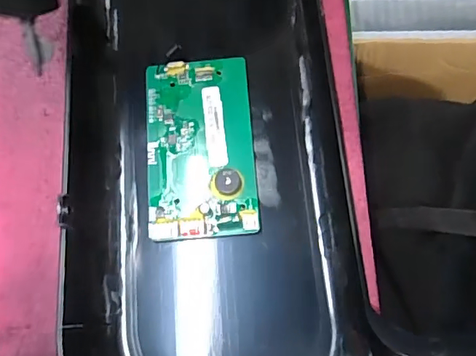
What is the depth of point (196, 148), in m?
0.264
